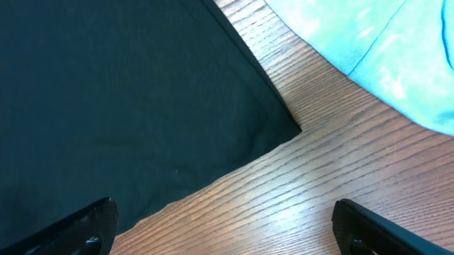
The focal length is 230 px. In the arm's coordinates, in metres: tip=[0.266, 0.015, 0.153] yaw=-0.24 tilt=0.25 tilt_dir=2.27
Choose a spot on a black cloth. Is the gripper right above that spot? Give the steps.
Black cloth: at (142, 106)
Spot straight below the gripper: (256, 118)
Error right in the picture ≈ -0.135 m
Error up in the picture ≈ 0.006 m
Picture right, in the arm's axes = (cos(yaw), sin(yaw)) = (cos(-0.24), sin(-0.24)) = (0.971, -0.238)
Picture up, in the arm's axes = (-sin(yaw), cos(yaw)) = (0.238, 0.971)
Move = error right · picture right + error up · picture up = -0.135 · (0.971, -0.238) + 0.006 · (0.238, 0.971) = (-0.130, 0.038) m
New position = tip + move = (0.266, 0.015) + (-0.130, 0.038) = (0.136, 0.053) m
Distance to move = √((-0.130)² + 0.038²) = 0.135 m
Lined up (within 0.02 m)? 0.135 ≥ 0.02, so no
